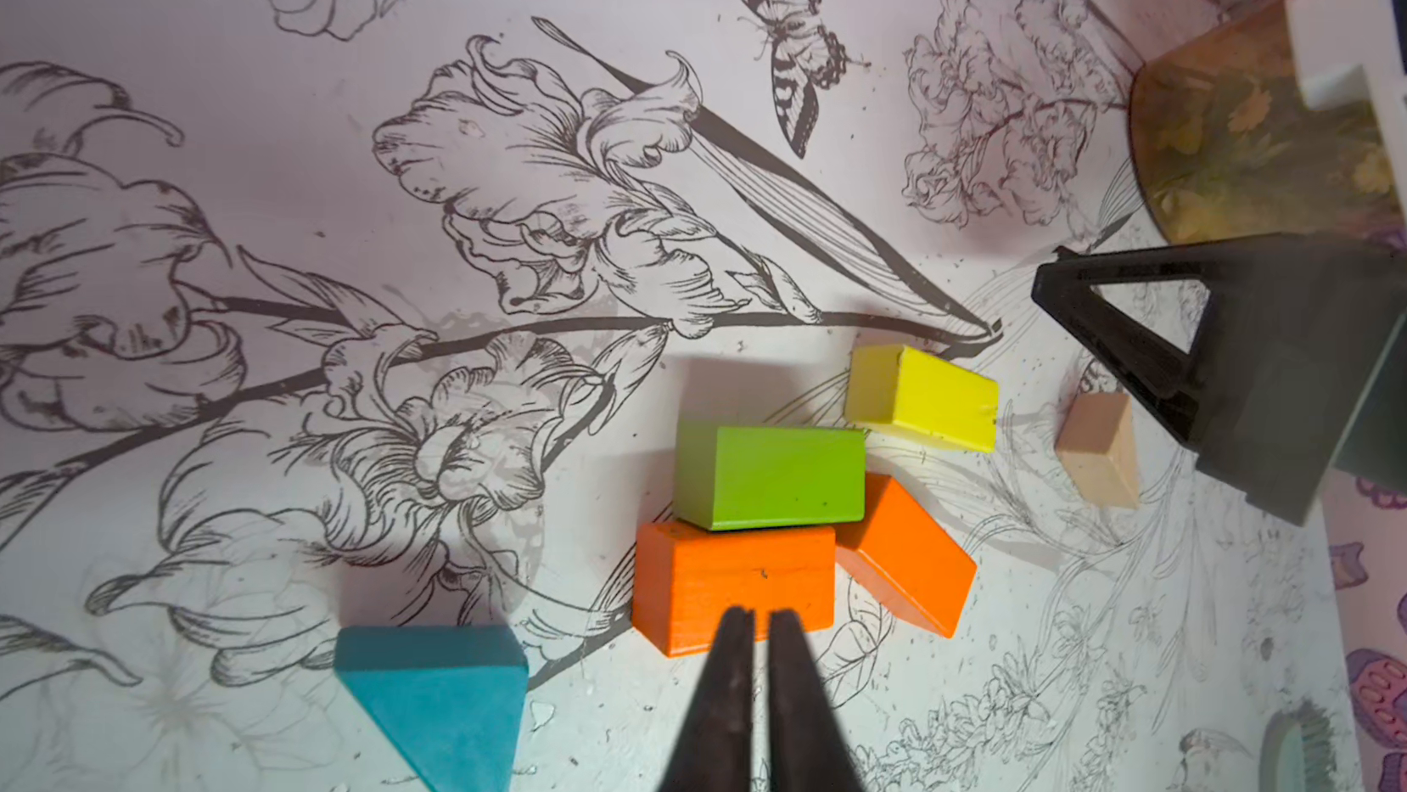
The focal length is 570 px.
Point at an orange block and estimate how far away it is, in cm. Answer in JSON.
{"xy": [704, 573], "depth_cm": 16.8}
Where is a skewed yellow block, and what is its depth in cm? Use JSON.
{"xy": [920, 400], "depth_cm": 22.5}
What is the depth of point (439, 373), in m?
0.162
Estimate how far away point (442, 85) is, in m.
0.171
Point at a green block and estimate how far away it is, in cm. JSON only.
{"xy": [755, 478], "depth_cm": 18.1}
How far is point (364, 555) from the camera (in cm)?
14.9
